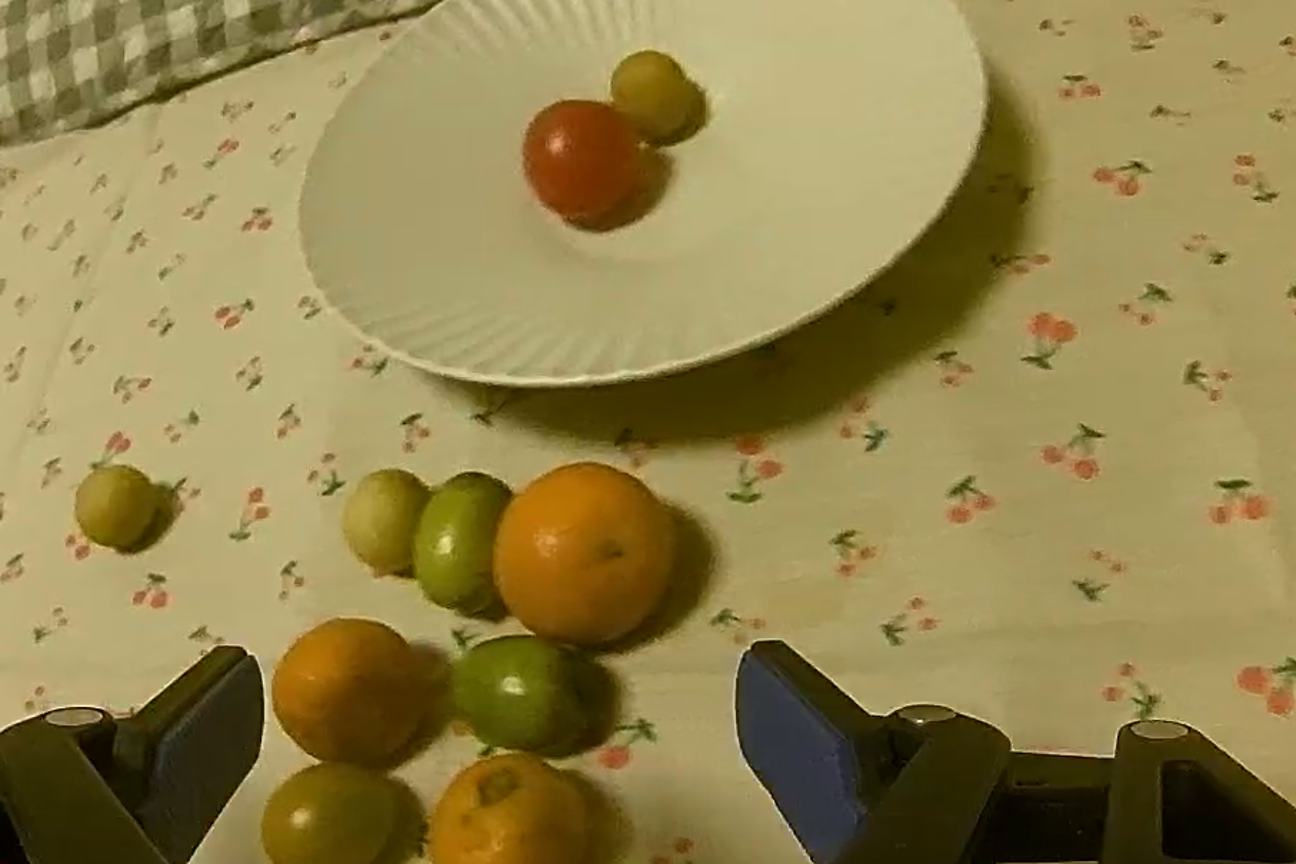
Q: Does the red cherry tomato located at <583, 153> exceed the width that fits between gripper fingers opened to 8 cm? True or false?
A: false
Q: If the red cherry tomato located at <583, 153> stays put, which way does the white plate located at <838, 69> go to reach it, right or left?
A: left
